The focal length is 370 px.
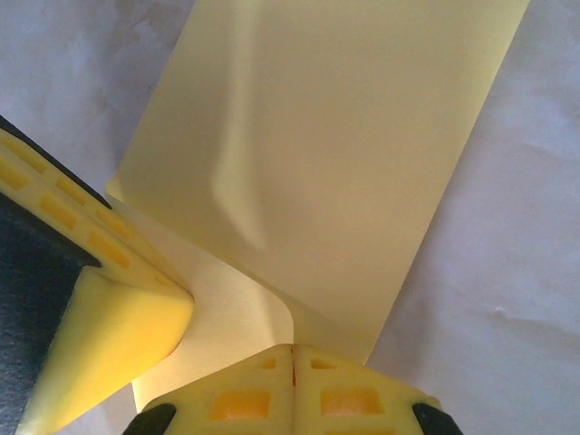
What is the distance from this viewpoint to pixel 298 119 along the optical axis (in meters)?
0.105

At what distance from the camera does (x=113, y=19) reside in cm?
13.7

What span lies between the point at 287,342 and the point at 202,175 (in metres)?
0.055

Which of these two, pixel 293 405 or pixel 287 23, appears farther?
pixel 287 23

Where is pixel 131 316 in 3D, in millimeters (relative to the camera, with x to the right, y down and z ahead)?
(-30, 19, 69)

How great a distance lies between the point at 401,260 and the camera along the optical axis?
0.091 meters

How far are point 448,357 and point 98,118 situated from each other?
13.3cm

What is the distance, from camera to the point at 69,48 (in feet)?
0.466

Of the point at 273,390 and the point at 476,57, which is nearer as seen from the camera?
the point at 273,390

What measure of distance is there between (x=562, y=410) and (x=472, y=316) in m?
0.025

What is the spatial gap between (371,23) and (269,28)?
0.101ft

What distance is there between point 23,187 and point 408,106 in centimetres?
8.8

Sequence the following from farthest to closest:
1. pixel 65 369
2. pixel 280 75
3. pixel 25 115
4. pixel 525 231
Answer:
pixel 25 115 > pixel 280 75 > pixel 525 231 > pixel 65 369

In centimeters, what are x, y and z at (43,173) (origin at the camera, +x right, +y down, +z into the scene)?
(-5.5, -1.0, 8.2)

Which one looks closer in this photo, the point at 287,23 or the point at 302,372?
the point at 302,372

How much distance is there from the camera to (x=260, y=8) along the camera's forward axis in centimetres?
11.6

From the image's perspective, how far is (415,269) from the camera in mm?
89

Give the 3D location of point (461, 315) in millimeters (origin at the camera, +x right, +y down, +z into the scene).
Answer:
(39, 23, 84)

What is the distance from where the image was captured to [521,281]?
82 millimetres

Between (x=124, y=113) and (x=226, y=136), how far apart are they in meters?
0.042

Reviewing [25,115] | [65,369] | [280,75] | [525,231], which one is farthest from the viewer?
[25,115]

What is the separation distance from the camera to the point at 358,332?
0.091 metres

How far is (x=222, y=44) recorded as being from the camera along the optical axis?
11.9cm
